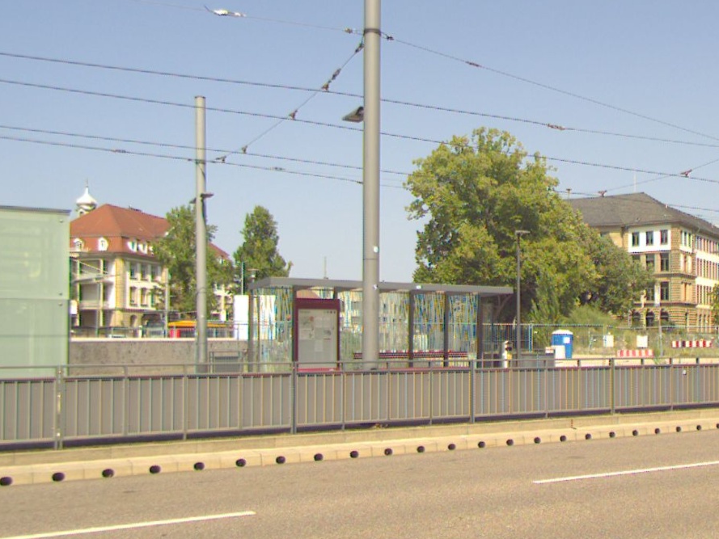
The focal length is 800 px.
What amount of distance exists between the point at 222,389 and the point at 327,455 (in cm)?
162

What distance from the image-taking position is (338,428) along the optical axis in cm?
1109

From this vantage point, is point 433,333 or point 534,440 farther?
point 433,333

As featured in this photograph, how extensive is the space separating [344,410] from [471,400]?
6.91 ft

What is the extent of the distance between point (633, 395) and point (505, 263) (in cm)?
5911

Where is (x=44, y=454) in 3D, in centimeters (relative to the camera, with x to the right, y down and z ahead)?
(-357, 206, 962)

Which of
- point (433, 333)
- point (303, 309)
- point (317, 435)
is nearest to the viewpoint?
point (317, 435)

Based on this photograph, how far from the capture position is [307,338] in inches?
879

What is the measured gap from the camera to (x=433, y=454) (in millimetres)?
9937

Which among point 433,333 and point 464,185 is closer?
point 433,333

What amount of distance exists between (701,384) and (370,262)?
23.1ft

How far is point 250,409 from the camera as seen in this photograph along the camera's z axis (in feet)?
35.4

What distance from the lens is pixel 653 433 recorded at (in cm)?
1173

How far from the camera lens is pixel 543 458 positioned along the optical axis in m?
9.31

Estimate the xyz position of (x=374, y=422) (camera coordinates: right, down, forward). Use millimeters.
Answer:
(242, 2103, 11372)

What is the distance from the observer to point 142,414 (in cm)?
1025

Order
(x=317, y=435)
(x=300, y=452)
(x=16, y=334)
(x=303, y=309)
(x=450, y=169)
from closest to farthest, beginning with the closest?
1. (x=300, y=452)
2. (x=317, y=435)
3. (x=16, y=334)
4. (x=303, y=309)
5. (x=450, y=169)

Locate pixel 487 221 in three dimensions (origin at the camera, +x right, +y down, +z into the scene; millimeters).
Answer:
(12437, -4479, 76368)

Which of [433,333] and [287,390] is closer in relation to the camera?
[287,390]

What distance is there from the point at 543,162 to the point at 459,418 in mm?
66633

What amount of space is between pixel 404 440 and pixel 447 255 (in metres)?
62.9

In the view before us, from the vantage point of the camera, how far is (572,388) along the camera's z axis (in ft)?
42.3

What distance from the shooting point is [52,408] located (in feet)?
32.3
